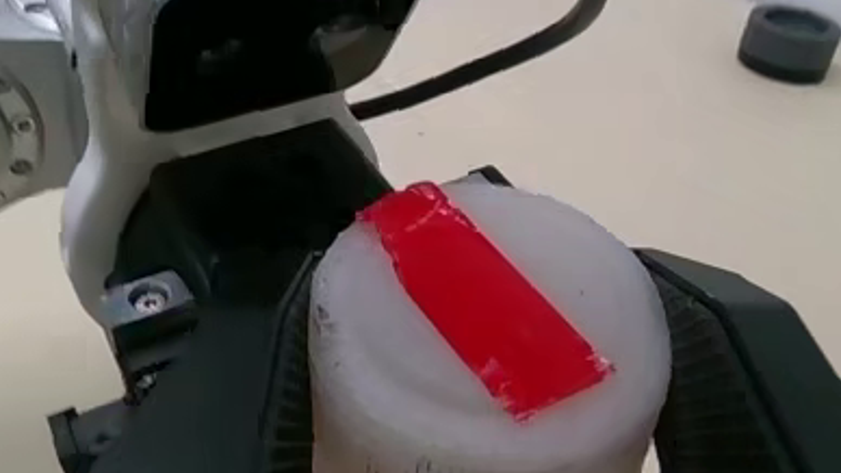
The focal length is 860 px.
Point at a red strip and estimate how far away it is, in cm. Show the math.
Location: (508, 333)
Opposite edges: (443, 333), (514, 266)
Size in pixels = sqrt((514 - 443)^2 + (333 - 266)^2) = 98 px
Real size: about 1.0 cm
Distance = focal length * real size / size in pixels = 860 * 1.0 / 98 = 8.8 cm
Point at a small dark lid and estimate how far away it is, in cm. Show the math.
Location: (785, 40)
Opposite edges: (746, 29), (830, 58)
Size in pixels = sqrt((830 - 746)^2 + (58 - 29)^2) = 89 px
Real size: about 6.3 cm
Distance = focal length * real size / size in pixels = 860 * 6.3 / 89 = 60.9 cm
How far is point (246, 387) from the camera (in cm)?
7.0
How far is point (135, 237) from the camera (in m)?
0.176
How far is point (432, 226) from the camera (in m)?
0.094
